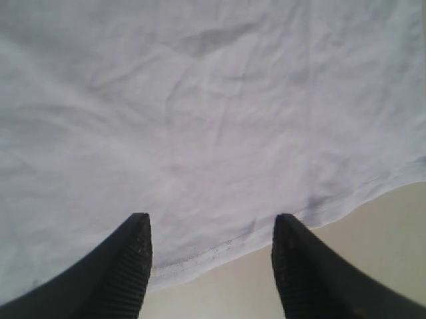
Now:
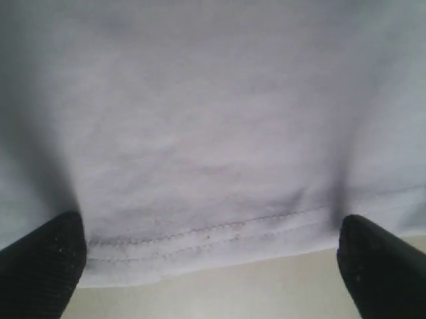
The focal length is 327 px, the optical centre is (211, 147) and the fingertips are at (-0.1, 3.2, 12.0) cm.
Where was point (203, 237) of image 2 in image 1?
[214, 251]
